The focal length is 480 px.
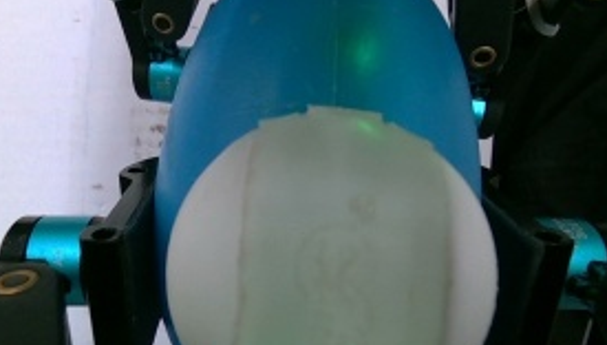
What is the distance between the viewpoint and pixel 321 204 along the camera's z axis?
2.20 inches

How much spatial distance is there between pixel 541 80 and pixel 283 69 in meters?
0.362

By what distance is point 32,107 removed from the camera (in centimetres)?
34.3

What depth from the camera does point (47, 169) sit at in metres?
0.343

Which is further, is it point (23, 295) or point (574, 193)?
point (574, 193)

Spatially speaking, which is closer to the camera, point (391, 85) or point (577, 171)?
point (391, 85)

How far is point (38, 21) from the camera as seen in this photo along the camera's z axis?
34.3cm

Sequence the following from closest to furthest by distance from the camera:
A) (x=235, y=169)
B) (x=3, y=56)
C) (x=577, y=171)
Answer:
(x=235, y=169) → (x=3, y=56) → (x=577, y=171)

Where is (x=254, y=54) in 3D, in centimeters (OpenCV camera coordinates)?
(-0.8, -1.9, 7.8)

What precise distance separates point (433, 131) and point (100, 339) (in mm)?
65

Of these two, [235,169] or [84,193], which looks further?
[84,193]

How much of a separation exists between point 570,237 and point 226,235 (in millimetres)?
56

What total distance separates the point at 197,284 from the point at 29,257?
34 millimetres

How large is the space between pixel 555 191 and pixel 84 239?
0.377 meters

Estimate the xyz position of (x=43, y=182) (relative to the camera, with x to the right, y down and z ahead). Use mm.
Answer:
(-196, 7, 343)

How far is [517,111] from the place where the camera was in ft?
1.269

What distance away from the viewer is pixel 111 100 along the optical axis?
0.346m

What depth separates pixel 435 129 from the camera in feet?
0.252

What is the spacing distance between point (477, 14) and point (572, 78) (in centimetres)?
31.2

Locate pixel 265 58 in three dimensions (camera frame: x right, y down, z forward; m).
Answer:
(-0.006, -0.018, 0.077)

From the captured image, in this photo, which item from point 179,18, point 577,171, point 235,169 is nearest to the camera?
point 235,169

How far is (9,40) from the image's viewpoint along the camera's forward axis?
34.2 centimetres

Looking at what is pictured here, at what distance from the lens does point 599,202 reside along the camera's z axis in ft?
1.213
